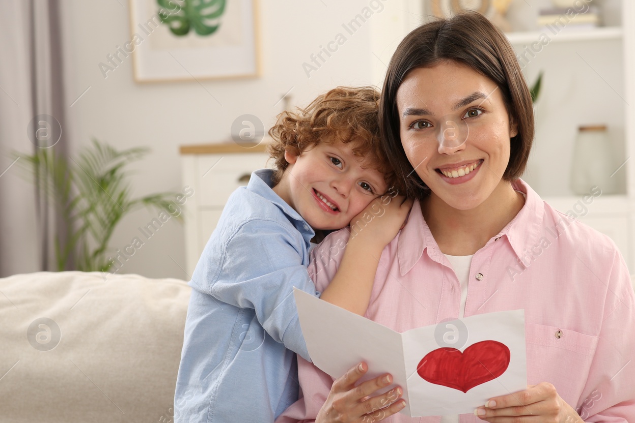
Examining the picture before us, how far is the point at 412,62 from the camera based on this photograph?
1.22 metres

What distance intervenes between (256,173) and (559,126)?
2967 mm

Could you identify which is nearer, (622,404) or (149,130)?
(622,404)

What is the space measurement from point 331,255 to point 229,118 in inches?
109

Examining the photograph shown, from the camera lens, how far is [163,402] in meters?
1.52

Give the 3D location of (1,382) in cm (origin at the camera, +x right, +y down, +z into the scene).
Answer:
(-69, 37, 161)

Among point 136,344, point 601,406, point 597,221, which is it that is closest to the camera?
point 601,406

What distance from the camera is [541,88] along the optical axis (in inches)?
157

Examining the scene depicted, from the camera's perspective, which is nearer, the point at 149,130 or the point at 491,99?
the point at 491,99

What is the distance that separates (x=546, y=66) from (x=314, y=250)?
9.90 ft

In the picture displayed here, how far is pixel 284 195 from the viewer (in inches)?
55.0

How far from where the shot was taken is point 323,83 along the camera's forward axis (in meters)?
3.89

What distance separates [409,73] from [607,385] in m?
0.61

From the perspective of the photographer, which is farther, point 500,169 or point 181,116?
point 181,116

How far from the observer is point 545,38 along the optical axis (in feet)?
12.2

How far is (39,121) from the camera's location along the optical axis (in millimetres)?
3862

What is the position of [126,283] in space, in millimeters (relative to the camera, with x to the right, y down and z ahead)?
(-446, 170, 1723)

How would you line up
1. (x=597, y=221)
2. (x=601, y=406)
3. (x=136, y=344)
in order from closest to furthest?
(x=601, y=406), (x=136, y=344), (x=597, y=221)

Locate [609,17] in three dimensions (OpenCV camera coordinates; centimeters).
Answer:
(157, -104, 389)

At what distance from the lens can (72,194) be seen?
4030 millimetres

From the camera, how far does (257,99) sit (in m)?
3.93

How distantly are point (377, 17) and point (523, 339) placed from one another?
3124mm

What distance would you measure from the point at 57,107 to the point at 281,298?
3.33 m
